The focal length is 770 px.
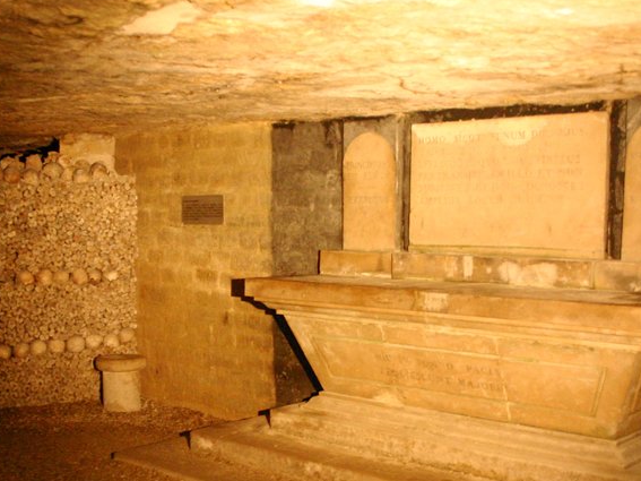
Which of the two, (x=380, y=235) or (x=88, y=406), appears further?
(x=88, y=406)

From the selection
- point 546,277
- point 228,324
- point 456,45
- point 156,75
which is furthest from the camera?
point 228,324

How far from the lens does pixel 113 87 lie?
4139 mm

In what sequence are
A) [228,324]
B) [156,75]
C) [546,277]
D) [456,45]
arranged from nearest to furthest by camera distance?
[456,45], [156,75], [546,277], [228,324]

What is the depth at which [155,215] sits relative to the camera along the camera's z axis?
21.7 feet

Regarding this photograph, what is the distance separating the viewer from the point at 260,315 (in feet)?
19.3

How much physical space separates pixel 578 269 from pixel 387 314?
111 cm

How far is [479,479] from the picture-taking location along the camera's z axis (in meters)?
4.07

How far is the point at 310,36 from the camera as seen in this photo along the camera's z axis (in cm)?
303

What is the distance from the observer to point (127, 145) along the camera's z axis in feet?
22.1

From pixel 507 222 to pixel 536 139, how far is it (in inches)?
19.6

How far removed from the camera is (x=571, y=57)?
3.34 meters

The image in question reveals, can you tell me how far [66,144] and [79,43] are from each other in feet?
12.6

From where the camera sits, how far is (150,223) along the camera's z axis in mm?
6674

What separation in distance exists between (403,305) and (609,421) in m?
1.15

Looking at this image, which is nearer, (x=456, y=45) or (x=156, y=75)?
(x=456, y=45)

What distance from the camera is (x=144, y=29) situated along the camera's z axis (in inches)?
114

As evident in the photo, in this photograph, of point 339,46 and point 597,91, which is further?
point 597,91

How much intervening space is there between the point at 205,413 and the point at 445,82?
3564 mm

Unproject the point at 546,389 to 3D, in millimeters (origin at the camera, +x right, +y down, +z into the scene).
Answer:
(1141, 758, 3966)

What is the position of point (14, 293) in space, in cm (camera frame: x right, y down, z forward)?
(-261, 45, 643)

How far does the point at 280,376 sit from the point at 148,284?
1.66 metres

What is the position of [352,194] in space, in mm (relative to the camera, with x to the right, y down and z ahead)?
(214, -317, 5365)
